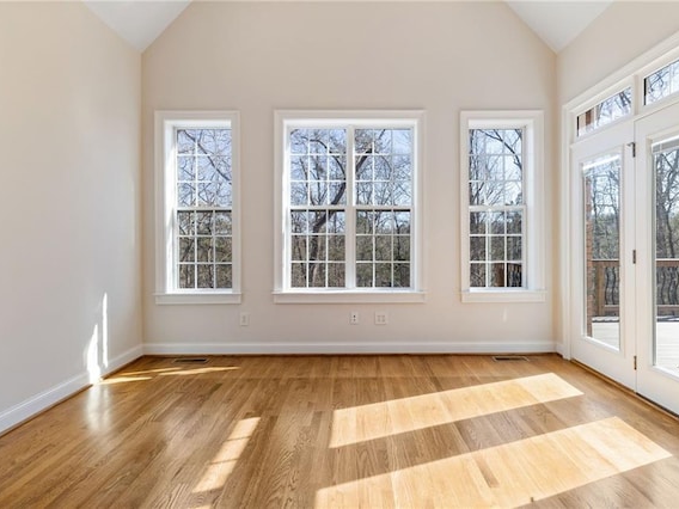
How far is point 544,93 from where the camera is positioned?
4.14 metres

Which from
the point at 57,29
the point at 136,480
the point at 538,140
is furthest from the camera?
the point at 538,140

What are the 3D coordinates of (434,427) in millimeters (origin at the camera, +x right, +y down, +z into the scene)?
(595, 1078, 2508)

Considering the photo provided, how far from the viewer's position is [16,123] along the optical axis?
2728 mm

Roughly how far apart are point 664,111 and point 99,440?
4190mm

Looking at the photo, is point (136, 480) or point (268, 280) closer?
point (136, 480)

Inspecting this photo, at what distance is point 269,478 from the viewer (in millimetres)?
1990

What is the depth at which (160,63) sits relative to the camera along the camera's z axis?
4285 millimetres

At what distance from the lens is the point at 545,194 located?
13.6ft

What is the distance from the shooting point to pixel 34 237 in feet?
9.42

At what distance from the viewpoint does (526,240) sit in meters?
4.31

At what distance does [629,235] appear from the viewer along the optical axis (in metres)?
3.05

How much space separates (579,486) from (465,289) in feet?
8.03

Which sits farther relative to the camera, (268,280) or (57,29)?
(268,280)

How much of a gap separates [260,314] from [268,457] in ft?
7.22

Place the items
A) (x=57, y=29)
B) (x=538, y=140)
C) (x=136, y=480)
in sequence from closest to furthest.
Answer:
(x=136, y=480), (x=57, y=29), (x=538, y=140)

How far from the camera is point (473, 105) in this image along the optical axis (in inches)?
164

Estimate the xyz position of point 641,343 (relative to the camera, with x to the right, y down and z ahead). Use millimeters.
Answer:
(2246, 662, 2925)

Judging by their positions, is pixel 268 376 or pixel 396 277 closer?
pixel 268 376

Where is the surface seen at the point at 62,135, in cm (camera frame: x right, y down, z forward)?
(-210, -91, 319)

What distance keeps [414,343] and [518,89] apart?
9.41 ft

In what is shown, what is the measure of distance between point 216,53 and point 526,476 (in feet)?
14.7

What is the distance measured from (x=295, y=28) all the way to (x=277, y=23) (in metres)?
0.19
